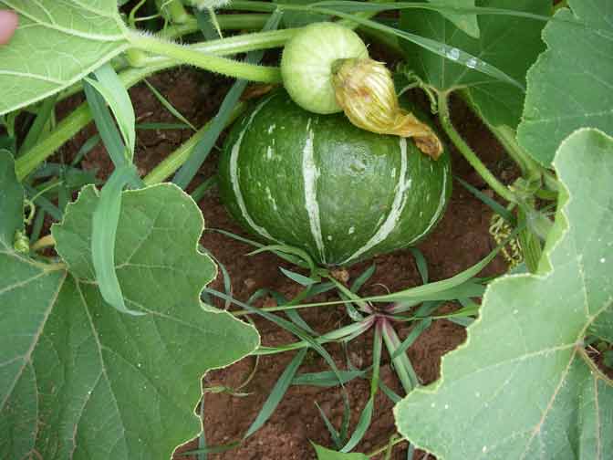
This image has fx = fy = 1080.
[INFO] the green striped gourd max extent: 16.4 centimeters
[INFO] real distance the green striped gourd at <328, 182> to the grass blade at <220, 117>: 11.1 centimeters
